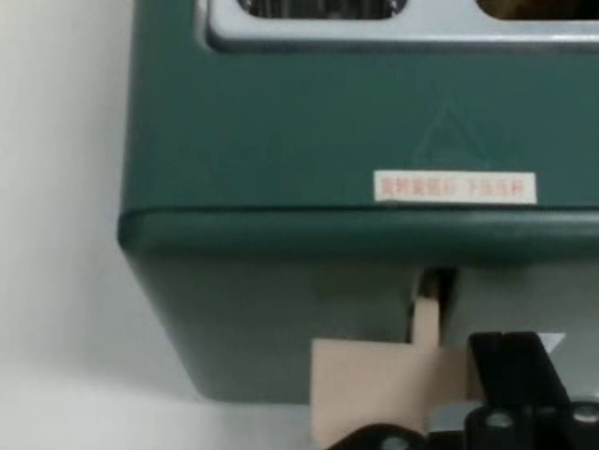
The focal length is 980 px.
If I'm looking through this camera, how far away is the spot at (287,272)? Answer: Roughly 7.4 inches.
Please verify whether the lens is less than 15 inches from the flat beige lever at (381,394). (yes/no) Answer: Yes
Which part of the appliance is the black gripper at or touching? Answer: The gripper is at the flat beige piece that sticks out of the appliance's front slot.
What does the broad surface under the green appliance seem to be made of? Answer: It looks like a smooth, white, hard tabletop material, though the exact material isn't clear.
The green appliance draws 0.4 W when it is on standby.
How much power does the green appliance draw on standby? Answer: It draws 0.4 W on standby.
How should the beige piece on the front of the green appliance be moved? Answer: Press it straight down gently, along its slot.
